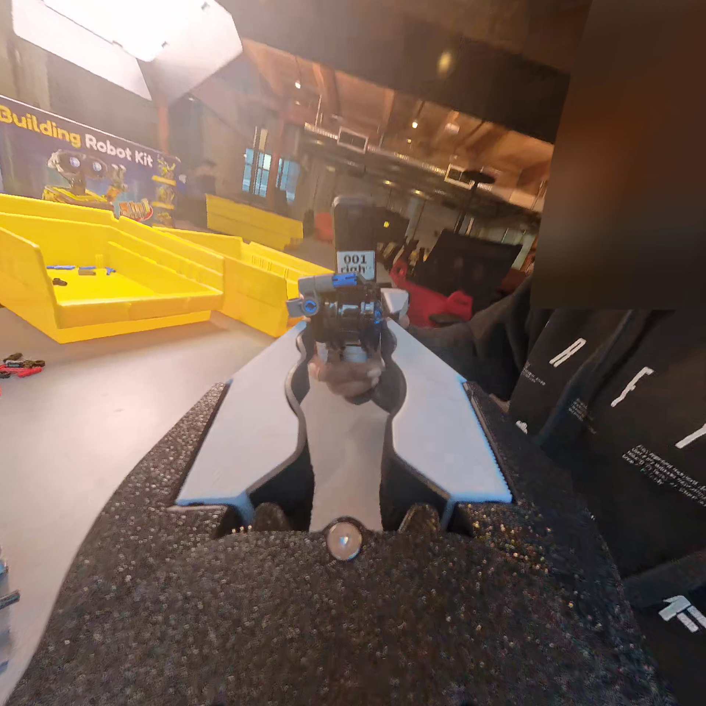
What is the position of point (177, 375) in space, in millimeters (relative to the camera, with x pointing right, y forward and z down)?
(-192, 324, 24)

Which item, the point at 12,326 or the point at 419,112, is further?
the point at 419,112

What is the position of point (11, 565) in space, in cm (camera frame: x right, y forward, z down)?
(-16.9, 14.6, 10.5)

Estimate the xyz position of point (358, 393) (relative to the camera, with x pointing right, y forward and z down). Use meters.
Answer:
(0.006, 0.295, 0.040)

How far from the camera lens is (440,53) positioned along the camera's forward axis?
10.088ft

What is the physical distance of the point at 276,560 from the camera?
4.9 cm

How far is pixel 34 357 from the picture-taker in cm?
28.5

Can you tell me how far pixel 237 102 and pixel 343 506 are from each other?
5.827 metres

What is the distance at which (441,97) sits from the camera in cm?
334.9

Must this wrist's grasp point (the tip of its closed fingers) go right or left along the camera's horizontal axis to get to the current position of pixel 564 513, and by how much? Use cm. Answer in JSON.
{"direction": "right", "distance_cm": 4.3}

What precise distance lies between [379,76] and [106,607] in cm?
449.9

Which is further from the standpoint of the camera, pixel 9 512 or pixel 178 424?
pixel 9 512

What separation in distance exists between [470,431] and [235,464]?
0.059 meters

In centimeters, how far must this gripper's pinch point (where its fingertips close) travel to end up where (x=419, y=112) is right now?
579.9

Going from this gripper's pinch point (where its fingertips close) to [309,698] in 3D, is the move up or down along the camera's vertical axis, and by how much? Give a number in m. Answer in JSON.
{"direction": "down", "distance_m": 0.057}

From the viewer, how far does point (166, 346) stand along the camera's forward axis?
369mm

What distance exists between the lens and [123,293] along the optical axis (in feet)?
1.554

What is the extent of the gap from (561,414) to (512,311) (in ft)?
0.584

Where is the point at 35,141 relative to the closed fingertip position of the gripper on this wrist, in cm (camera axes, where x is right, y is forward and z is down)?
(-46.3, 28.0, -29.4)

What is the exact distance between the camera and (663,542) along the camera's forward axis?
15.5 centimetres

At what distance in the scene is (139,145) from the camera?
0.537 m

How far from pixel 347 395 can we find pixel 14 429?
0.252 meters

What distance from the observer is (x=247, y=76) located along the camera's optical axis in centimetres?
448.2

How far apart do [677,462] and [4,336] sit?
0.556 meters

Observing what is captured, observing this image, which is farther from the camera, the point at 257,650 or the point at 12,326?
the point at 12,326

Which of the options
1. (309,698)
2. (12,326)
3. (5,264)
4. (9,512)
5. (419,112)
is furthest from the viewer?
(419,112)

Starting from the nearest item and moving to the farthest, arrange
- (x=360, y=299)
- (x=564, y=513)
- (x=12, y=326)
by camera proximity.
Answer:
(x=564, y=513) → (x=360, y=299) → (x=12, y=326)
